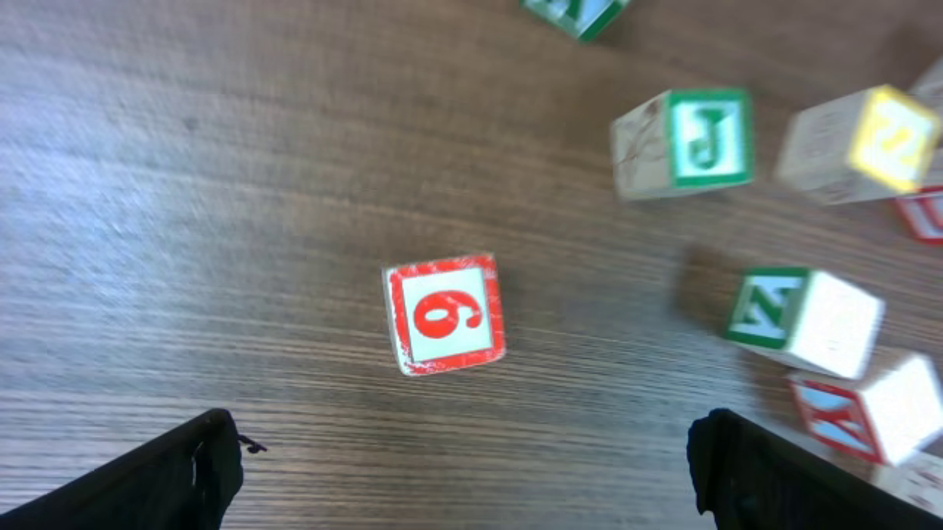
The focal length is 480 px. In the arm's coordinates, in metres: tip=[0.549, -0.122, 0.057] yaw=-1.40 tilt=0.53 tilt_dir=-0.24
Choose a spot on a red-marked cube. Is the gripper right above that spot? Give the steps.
Red-marked cube: at (444, 295)
Going straight down, the gripper lands at: (422, 368)
Offset right in the image ~ 0.002 m
Offset up in the image ~ 0.027 m
Image right, in the arm's axes = (cos(yaw), sin(yaw)) = (cos(-1.40), sin(-1.40)) = (0.170, -0.985)
Image up, in the arm's axes = (-sin(yaw), cos(yaw)) = (0.985, 0.170)
Move = offset right * image right + offset up * image up = 0.002 * (0.170, -0.985) + 0.027 * (0.985, 0.170) = (0.027, 0.003) m
Goal = tip + move = (0.549, -0.122) + (0.027, 0.003) = (0.576, -0.119) m
Distance to move = sqrt(0.027**2 + 0.003**2) = 0.027 m
Lined up (within 0.02 m)? 0.027 >= 0.02, so no
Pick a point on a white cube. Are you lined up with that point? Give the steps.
White cube: at (873, 417)
Going straight down, the gripper lands at: (422, 368)
Offset right in the image ~ 0.156 m
Offset up in the image ~ -0.017 m
Image right, in the arm's axes = (cos(yaw), sin(yaw)) = (cos(-1.40), sin(-1.40)) = (0.170, -0.985)
Image up, in the arm's axes = (-sin(yaw), cos(yaw)) = (0.985, 0.170)
Move = offset right * image right + offset up * image up = 0.156 * (0.170, -0.985) + (-0.017) * (0.985, 0.170) = (0.010, -0.157) m
Goal = tip + move = (0.549, -0.122) + (0.010, -0.157) = (0.559, -0.279) m
Distance to move = sqrt(0.010**2 + (-0.157)**2) = 0.157 m
Lined up (within 0.02 m)? 0.157 >= 0.02, so no
